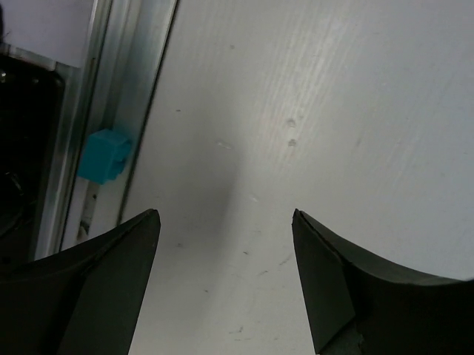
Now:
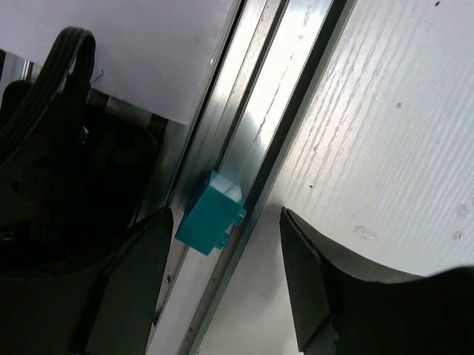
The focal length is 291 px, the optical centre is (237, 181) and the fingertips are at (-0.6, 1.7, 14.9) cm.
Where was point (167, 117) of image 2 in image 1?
[67, 64]
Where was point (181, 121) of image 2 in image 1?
[77, 66]
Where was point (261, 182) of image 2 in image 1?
[144, 113]
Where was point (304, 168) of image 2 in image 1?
[171, 96]
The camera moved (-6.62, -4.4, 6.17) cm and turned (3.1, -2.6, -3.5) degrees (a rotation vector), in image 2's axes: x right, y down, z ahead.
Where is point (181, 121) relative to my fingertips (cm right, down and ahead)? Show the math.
Match in image 1: (77, 66)
Lens distortion: small
Corrected for the turn = (77, 66) rotated by (-3.1, 2.6, 3.5) degrees = (103, 78)
Shift in x = 103 - 181 = -78 px
Pixels from centre = 103 - 237 = -134 px
Depth = (focal length · move right - pixels from centre · move ahead) / shift = (291 · (-6.62) - (-134) · 6.17) / (-78) = (-1926.42 - (-826.78)) / (-78) = -1099.64 / (-78) = 14.1 cm
Right of the camera = (x - centre x) · depth / focal length = (181 - 237) · 14.1 / 291 = -2.7 cm
Down from the camera = (y - centre y) · depth / focal length = (121 - 181) · 14.1 / 291 = -2.9 cm
Offset = (right, down, depth) - fingertips = (-2.7, -2.9, 14.1) - (-0.6, 1.7, 14.9) = (-2.1, -4.6, -0.8) cm
Is that point where the fingertips would close? no
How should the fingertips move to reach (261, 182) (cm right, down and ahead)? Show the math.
Match in image 1: (144, 113)
Lens distortion: small
Corrected for the turn = (144, 113) rotated by (-3.1, 2.6, 3.5) degrees = (163, 125)
Shift in x = 163 - 261 = -98 px
Pixels from centre = 163 - 237 = -74 px
Depth = (focal length · move right - pixels from centre · move ahead) / shift = (291 · (-6.62) - (-74) · 6.17) / (-98) = (-1926.42 - (-456.58)) / (-98) = -1469.84 / (-98) = 15.0 cm
Right of the camera = (x - centre x) · depth / focal length = (261 - 237) · 15.0 / 291 = 1.2 cm
Down from the camera = (y - centre y) · depth / focal length = (182 - 181) · 15.0 / 291 = 0.1 cm
Offset = (right, down, depth) - fingertips = (1.2, 0.1, 15.0) - (-0.6, 1.7, 14.9) = (1.8, -1.6, 0.1) cm
Is that point where the fingertips would close? maybe
